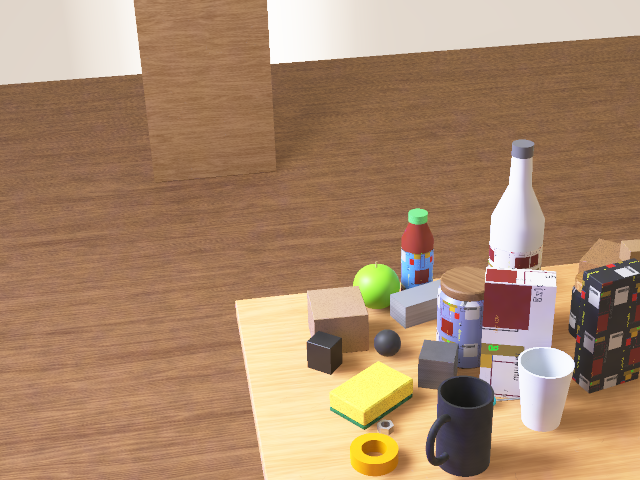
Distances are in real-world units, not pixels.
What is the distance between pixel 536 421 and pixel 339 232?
2.58 metres

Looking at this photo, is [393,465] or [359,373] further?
[359,373]

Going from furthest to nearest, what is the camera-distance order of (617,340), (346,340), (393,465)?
(346,340), (617,340), (393,465)

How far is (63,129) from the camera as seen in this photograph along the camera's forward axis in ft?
16.18

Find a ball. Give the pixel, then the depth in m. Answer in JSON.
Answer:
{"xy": [387, 343], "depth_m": 1.406}

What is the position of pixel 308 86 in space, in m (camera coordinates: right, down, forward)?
(-0.064, -0.852, 5.421)

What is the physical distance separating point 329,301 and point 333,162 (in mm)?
3029

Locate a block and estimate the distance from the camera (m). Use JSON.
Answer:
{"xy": [437, 363], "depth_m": 1.334}

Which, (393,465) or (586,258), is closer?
(393,465)

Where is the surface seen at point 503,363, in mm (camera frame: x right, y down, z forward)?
(246, 165, 1309)

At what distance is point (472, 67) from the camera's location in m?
5.64

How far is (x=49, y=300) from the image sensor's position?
11.220 ft

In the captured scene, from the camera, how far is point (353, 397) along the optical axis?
129.3 centimetres

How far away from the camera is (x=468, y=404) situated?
122.3 centimetres

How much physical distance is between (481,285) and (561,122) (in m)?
3.65

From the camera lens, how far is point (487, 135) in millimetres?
4688

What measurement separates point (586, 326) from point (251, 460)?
1.51m

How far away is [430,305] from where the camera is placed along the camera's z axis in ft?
4.92

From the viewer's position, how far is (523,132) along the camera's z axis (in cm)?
470.9
